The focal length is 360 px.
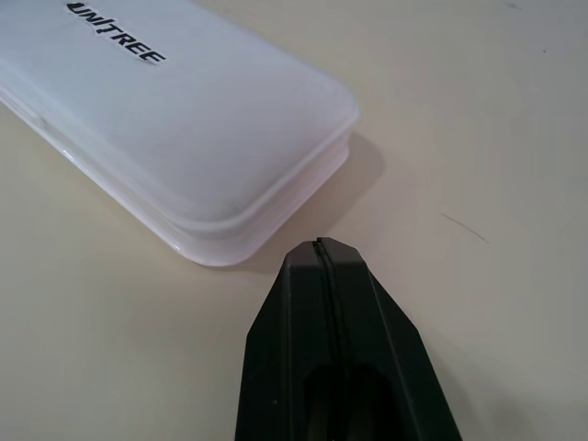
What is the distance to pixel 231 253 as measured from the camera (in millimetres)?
104

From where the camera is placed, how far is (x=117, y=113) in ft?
0.338

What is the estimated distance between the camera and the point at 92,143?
0.099 metres

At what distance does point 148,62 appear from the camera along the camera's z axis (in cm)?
11.9

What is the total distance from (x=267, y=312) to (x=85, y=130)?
7.4cm

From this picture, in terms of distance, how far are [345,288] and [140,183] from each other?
59 mm

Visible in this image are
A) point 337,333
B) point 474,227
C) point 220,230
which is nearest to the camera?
point 337,333

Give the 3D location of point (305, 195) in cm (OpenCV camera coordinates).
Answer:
(0.5, -0.8, 11.6)

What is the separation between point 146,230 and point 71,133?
36mm

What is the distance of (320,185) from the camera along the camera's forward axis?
0.401 feet

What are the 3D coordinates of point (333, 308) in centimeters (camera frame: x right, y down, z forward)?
(0.8, 1.6, 6.5)

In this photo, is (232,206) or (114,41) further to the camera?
(114,41)

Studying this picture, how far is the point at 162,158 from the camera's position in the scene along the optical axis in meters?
0.095

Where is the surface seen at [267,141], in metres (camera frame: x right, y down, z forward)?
(-0.006, -0.022, 0.101)

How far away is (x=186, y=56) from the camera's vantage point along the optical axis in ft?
0.403

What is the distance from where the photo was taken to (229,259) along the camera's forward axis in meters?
0.107

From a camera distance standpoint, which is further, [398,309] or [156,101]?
[156,101]

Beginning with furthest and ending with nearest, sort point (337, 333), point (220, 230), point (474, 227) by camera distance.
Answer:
point (474, 227), point (220, 230), point (337, 333)

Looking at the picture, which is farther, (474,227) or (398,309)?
(474,227)

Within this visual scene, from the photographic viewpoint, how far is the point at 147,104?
106mm

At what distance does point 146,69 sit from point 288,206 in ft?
0.212

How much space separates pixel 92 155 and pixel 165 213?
0.031m
